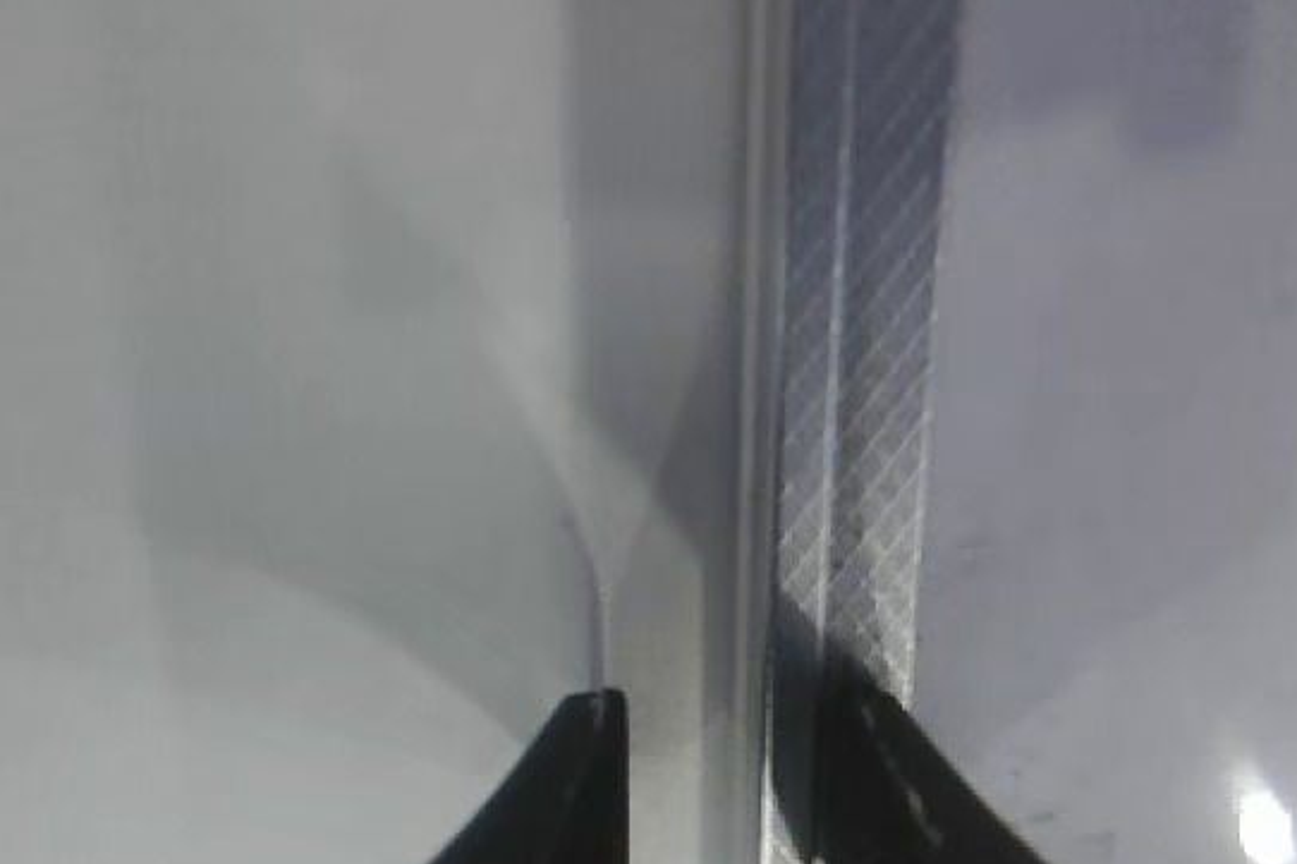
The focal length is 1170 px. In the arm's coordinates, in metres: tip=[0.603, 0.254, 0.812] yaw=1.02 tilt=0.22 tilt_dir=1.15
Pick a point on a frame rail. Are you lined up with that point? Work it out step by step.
Frame rail: pixel (841, 412)
Going straight down, the gripper lands at: (717, 769)
Gap right in the image ≈ 0.012 m
Gap up in the image ≈ 0.039 m
Image right, in the arm's axes = (cos(yaw), sin(yaw)) = (cos(1.02), sin(1.02)) = (0.523, 0.852)
Image up, in the arm's axes = (-sin(yaw), cos(yaw)) = (-0.852, 0.523)
Move = gap right × image right + gap up × image up = 0.012 × (0.523, 0.852) + 0.039 × (-0.852, 0.523) = (-0.027, 0.031) m
Target = tip + move = (0.603, 0.254) + (-0.027, 0.031) = (0.576, 0.285) m
Length of the move = √((-0.027)² + 0.031²) = 0.041 m
Lined up (within 0.02 m)? 0.041 ≥ 0.02, so no
